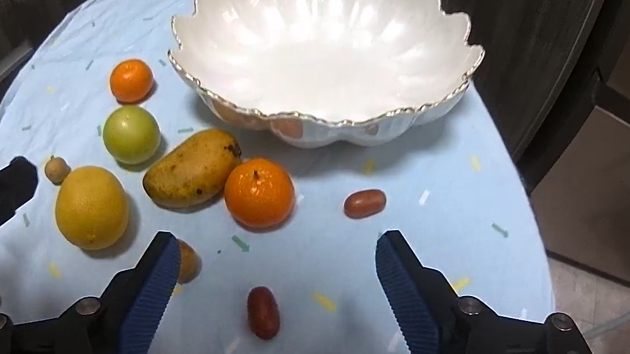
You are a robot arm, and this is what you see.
Q: Judging by the image, how wide do you think the small orange @ (258, 194) is in mm? Number only.
A: 46
Q: Next, the distance between the small dark red oval fruit @ (264, 321) and the bowl @ (315, 57). Measure in mm. Number only.
A: 265
Q: Which one's nearer, the small orange @ (258, 194) or the green round fruit @ (130, 130)?
A: small orange
